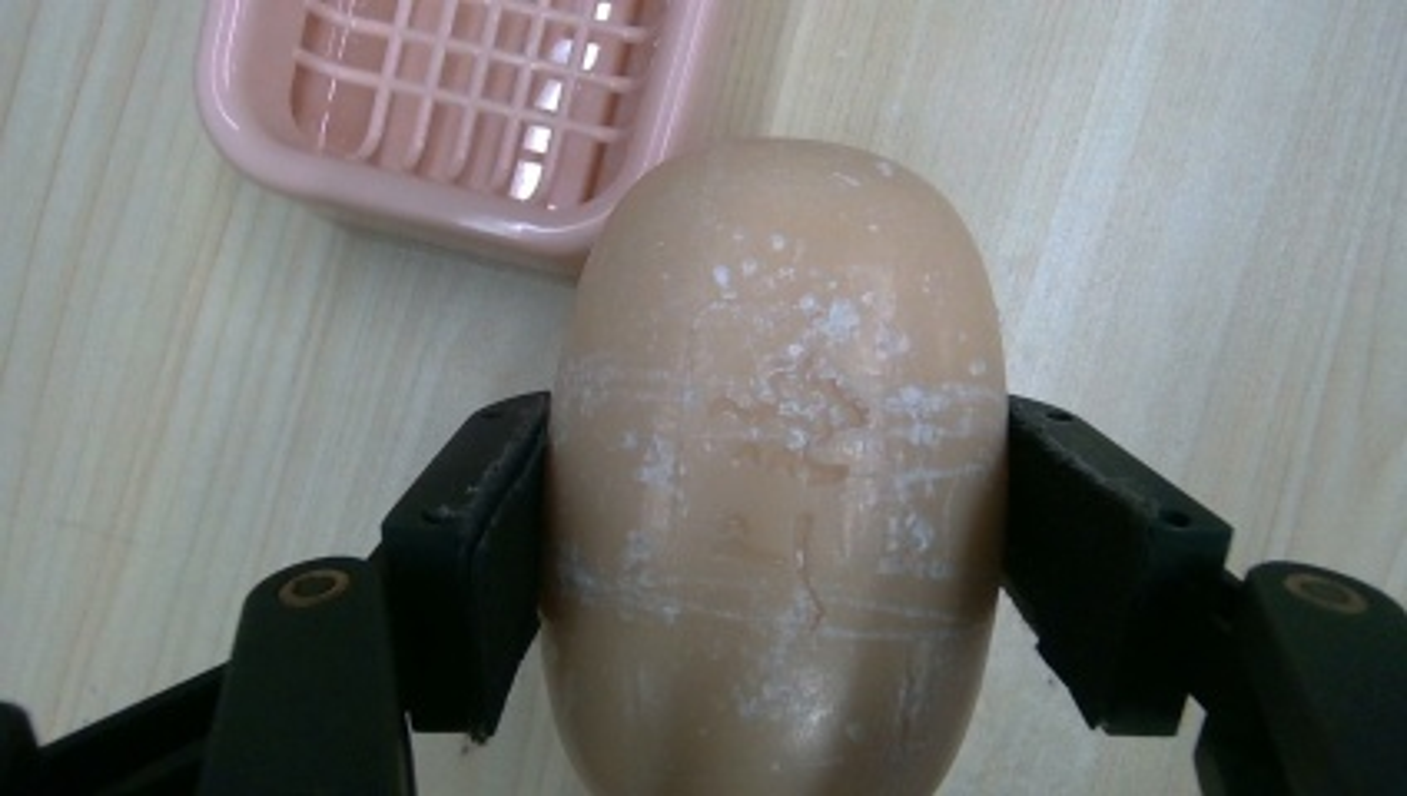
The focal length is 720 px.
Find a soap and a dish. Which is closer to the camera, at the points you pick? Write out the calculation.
Soap: at (774, 462), depth ~ 7.2 cm
Dish: at (449, 114), depth ~ 13.8 cm
Compare the depths: 7.2 < 13.8
Answer: soap
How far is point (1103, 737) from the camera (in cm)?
15.2
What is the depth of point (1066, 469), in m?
0.08
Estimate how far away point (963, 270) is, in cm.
8.1
